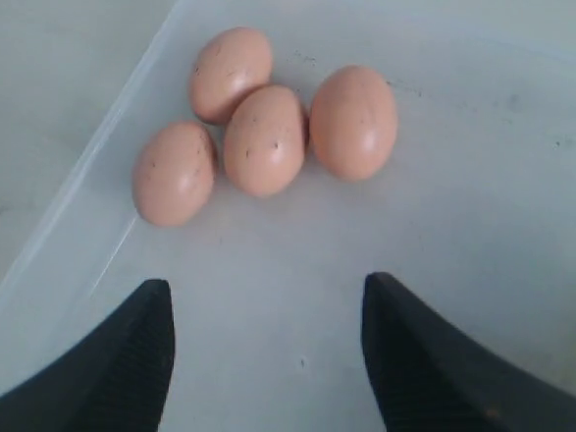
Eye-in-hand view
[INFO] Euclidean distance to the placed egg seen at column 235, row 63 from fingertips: 157 mm
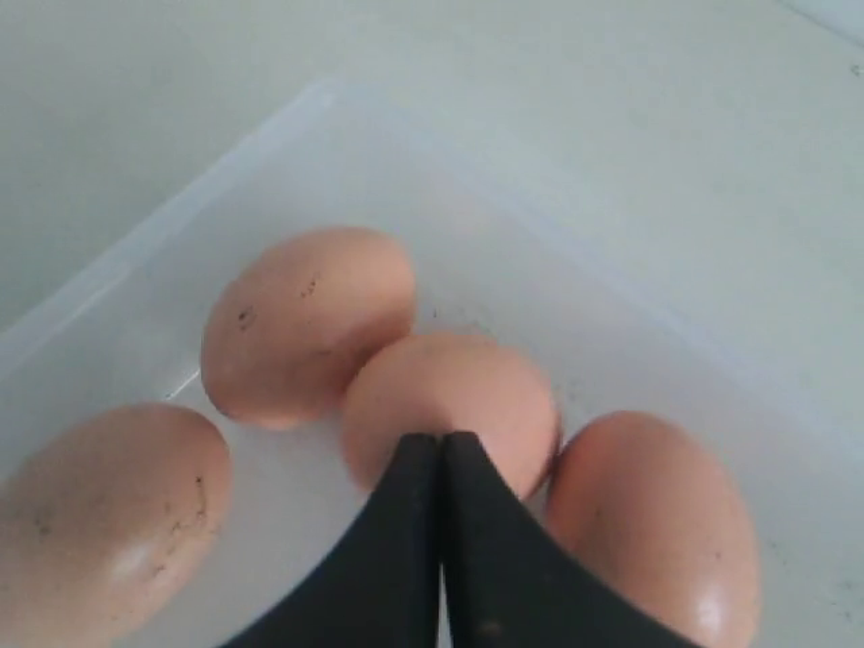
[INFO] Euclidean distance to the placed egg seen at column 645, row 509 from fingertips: 39 mm
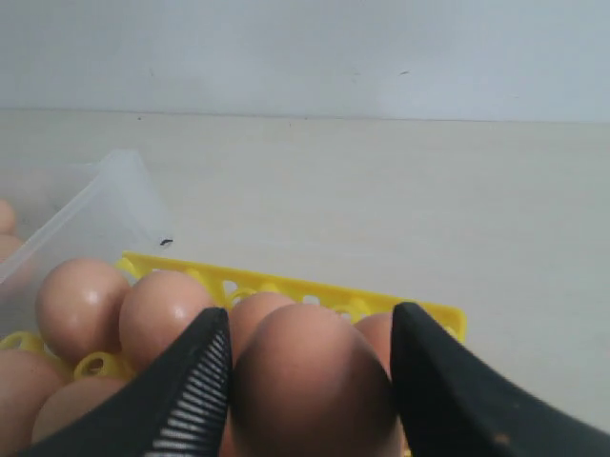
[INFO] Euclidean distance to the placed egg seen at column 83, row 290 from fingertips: 131 mm
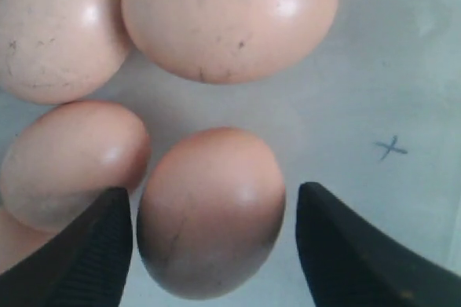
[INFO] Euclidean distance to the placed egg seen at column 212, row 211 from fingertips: 23 mm
